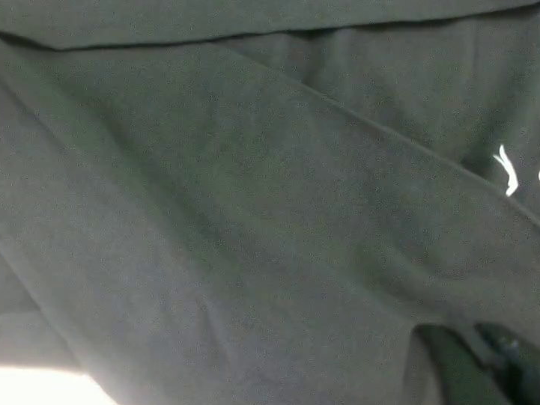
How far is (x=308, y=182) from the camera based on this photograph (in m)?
0.330

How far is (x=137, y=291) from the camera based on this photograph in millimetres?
319

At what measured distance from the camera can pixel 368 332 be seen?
12.39 inches

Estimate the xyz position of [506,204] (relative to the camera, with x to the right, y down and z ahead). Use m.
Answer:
(0.109, 0.001, 0.328)

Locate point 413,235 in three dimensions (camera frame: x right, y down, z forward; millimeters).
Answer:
(67, 15, 325)

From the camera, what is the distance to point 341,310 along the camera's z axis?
1.040 ft

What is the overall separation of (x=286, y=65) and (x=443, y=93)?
0.077 m

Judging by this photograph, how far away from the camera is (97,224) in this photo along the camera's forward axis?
0.326 meters

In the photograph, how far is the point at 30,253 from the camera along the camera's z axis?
323 mm

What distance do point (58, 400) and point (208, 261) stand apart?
9.5 centimetres

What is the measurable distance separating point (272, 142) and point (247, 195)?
0.095ft

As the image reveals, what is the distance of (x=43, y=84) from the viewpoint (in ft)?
1.113

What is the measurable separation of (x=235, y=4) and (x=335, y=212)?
0.390ft

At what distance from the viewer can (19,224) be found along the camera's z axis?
326 mm

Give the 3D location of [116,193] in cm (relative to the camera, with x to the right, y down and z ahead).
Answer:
(-7.5, -0.4, 32.8)

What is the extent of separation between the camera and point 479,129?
335 millimetres

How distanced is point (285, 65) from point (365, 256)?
0.336 feet

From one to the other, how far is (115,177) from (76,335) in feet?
0.257
